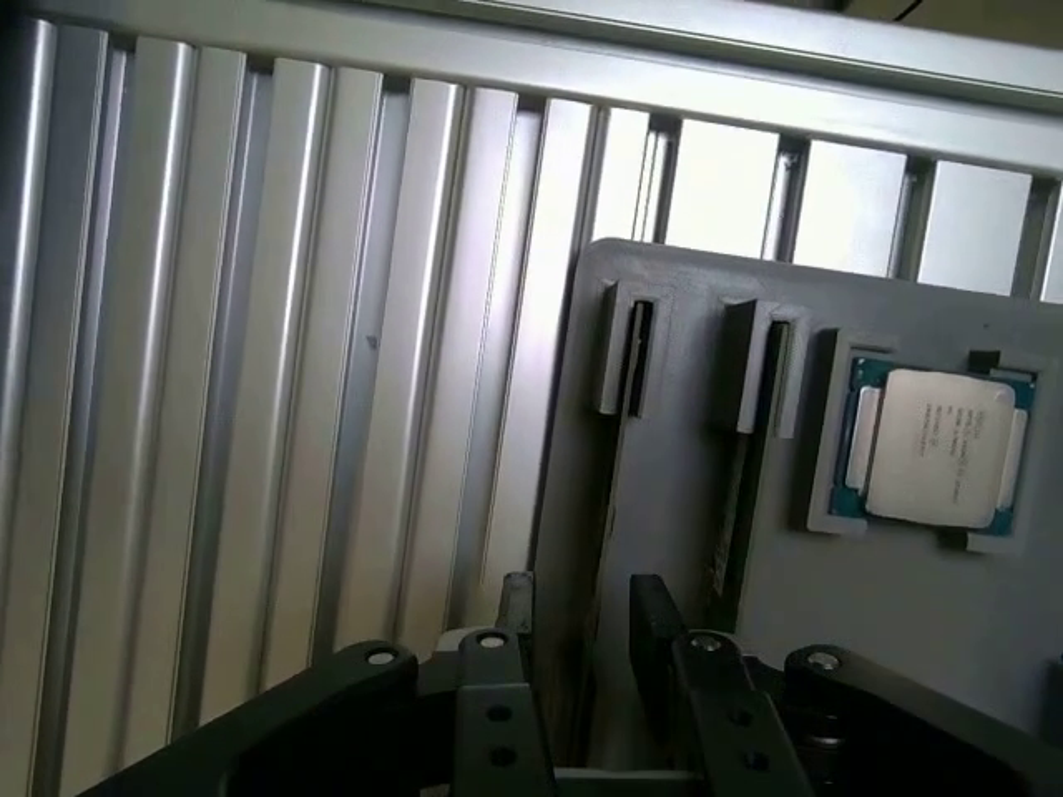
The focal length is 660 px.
* **the square processor seen at (x=932, y=440) grasp width:** 2.0 inches.
* **estimated depth of the plain aluminium rail seen at (x=382, y=40):** 7.5 inches.
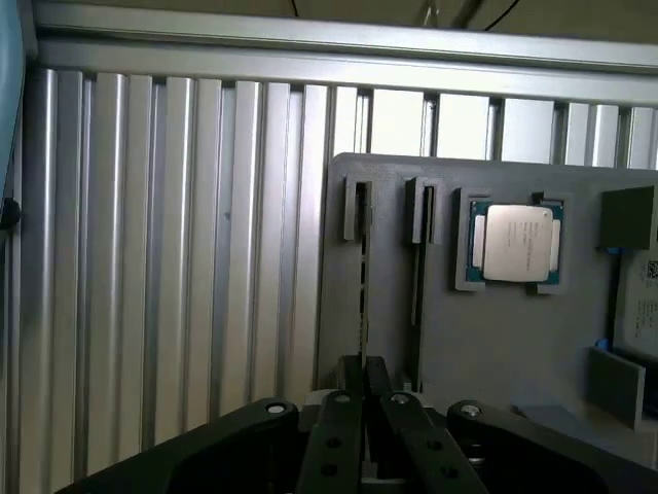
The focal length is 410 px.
* **estimated depth of the square processor seen at (x=515, y=237):** 8.8 inches.
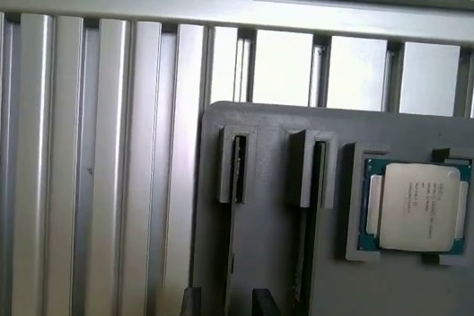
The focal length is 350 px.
* **estimated depth of the square processor seen at (x=413, y=202):** 6.6 inches.
